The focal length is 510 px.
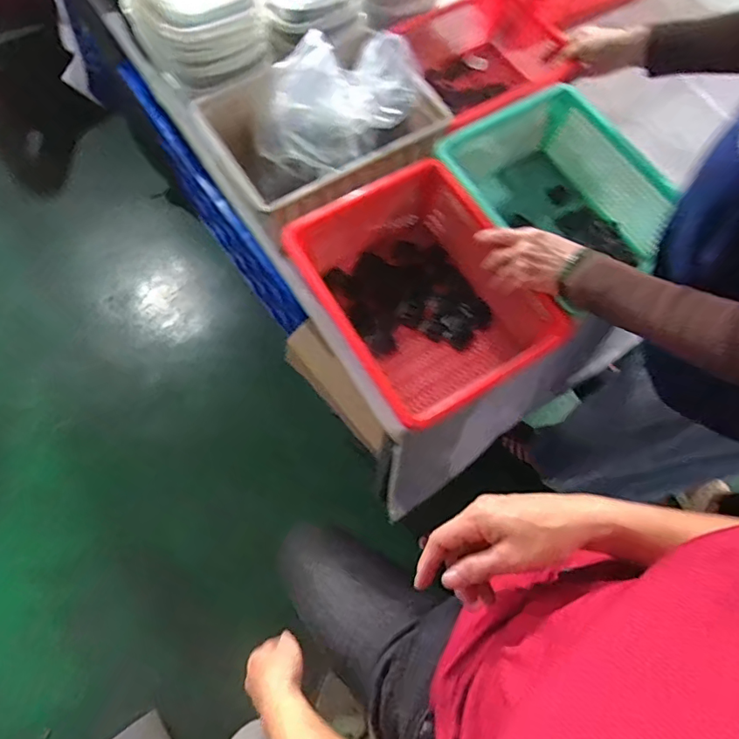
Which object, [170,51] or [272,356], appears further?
[272,356]

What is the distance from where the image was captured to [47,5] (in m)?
1.469

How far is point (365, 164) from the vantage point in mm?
673

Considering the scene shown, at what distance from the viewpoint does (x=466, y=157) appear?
789mm

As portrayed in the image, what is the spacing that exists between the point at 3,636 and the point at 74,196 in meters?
1.270

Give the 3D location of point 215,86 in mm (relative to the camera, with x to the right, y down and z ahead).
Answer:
(-209, -384, 692)

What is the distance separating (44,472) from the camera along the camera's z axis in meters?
1.311

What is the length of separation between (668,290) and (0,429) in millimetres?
1549

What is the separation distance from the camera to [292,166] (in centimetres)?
72.3

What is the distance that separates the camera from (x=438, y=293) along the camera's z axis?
2.357 feet

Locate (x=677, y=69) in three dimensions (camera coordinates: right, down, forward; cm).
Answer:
(44.7, -43.6, 74.2)

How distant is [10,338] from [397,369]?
4.397 feet

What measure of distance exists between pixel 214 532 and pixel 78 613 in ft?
1.161

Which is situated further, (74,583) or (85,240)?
(85,240)

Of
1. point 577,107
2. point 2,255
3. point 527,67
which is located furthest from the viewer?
point 2,255

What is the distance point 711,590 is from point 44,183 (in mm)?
1992

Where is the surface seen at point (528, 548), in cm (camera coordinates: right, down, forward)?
(11.4, 12.8, 36.6)

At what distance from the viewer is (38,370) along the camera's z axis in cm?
141.9

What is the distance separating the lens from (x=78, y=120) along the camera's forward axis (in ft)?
5.566

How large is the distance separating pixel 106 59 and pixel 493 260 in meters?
1.196

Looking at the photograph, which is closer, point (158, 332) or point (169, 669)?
point (169, 669)

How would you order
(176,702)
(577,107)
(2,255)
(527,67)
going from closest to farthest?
(577,107) → (527,67) → (176,702) → (2,255)

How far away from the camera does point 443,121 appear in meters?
0.704
